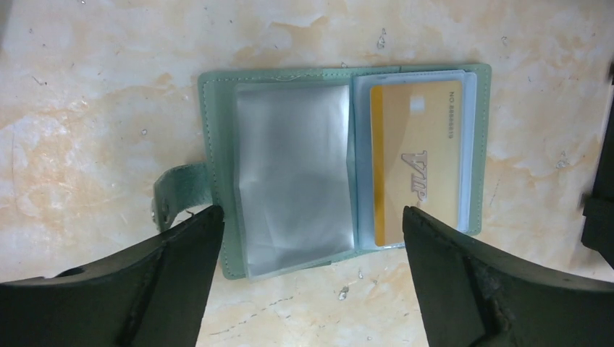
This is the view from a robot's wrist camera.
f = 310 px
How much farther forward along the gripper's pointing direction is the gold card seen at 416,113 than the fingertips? Approximately 4.7cm.
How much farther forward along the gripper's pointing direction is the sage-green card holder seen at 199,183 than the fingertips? Approximately 1.4cm.
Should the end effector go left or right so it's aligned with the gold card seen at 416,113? Hmm, right.
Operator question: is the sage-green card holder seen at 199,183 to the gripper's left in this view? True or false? True.
